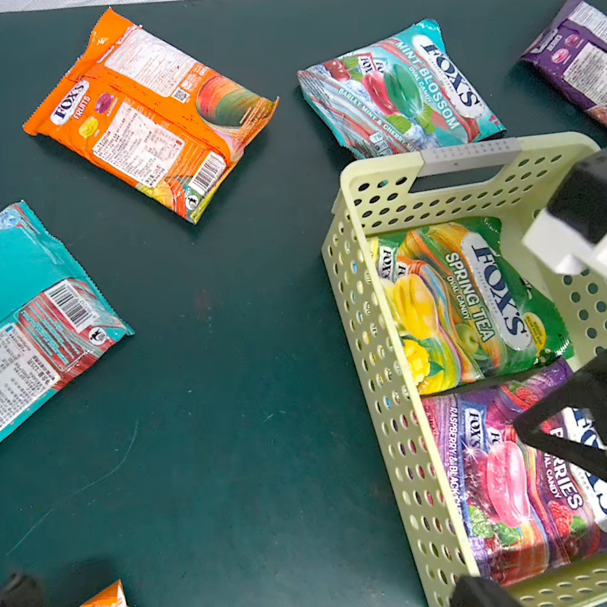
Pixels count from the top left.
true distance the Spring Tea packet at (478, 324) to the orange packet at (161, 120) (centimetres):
29
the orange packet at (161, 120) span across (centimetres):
16
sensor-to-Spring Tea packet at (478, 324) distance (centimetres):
33
